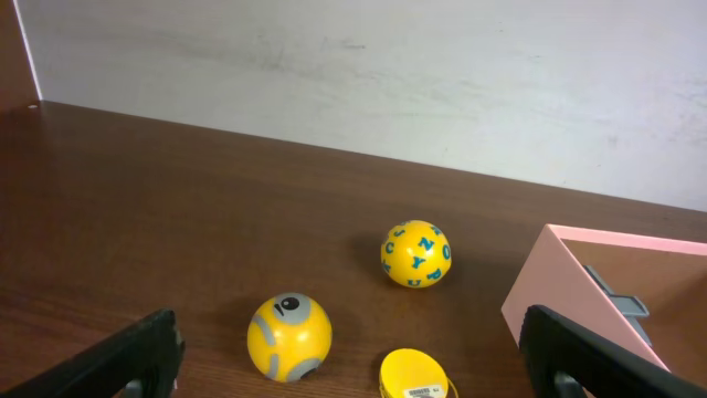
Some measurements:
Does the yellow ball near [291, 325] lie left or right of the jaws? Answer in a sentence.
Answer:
The yellow ball near [291, 325] lies to the gripper's left.
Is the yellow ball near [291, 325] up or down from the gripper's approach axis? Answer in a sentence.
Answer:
In gripper coordinates, the vertical direction toward the yellow ball near [291, 325] is down.
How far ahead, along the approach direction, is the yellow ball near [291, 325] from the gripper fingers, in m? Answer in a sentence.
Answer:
Along the gripper's pointing direction, the yellow ball near [291, 325] lies ahead of the fingertips by 0.10 metres.
